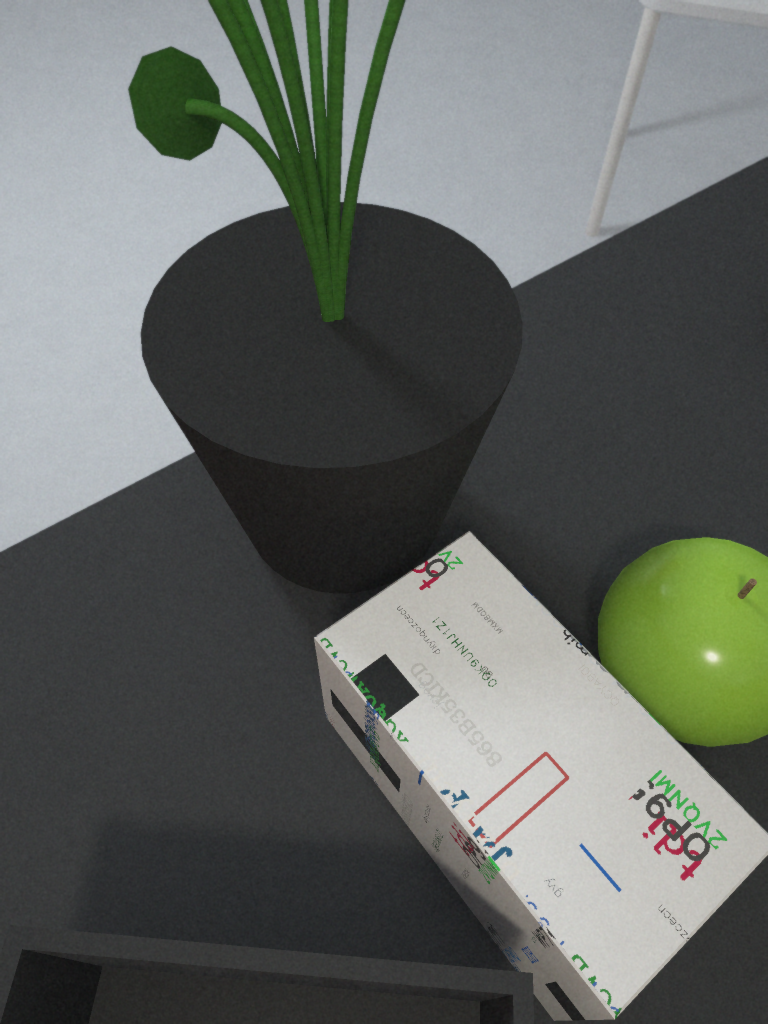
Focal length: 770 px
Query: the camera and the box at (533, 780) more than 0.4 metres apart?
Result: no
Query: What's the depth of pixel (163, 314) in this frame, in m?
Result: 0.272 metres
Query: Give the 3D distance separating pixel (163, 314) and the box at (533, 780). (Unit: m)
Result: 0.198 metres
